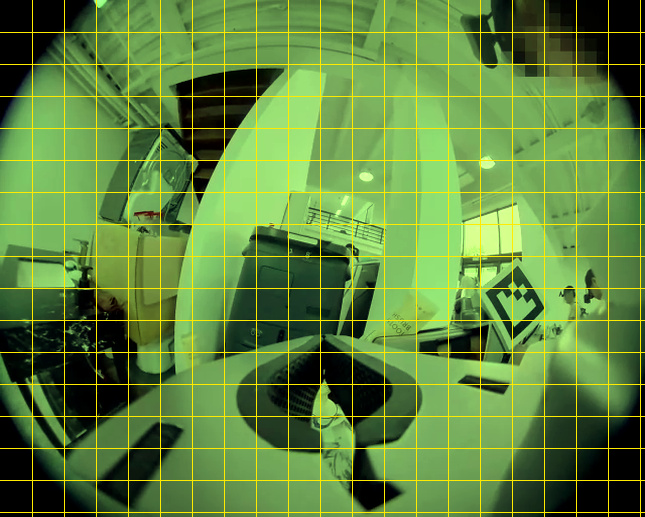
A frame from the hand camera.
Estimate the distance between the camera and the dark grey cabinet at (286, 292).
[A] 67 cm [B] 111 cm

[A] 67 cm

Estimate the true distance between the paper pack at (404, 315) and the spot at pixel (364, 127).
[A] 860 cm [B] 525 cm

[B] 525 cm

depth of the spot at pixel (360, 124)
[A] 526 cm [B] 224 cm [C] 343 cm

[C] 343 cm

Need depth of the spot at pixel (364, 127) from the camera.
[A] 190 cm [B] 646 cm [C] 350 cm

[C] 350 cm

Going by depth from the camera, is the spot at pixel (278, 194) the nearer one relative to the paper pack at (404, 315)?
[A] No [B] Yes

[A] No

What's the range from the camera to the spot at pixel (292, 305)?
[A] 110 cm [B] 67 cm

[B] 67 cm

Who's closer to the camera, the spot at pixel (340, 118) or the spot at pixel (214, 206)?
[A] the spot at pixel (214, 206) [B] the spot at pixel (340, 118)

[A] the spot at pixel (214, 206)

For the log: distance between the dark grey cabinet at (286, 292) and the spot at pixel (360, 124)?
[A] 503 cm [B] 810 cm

[A] 503 cm

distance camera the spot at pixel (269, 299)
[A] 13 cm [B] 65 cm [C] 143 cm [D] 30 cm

[B] 65 cm

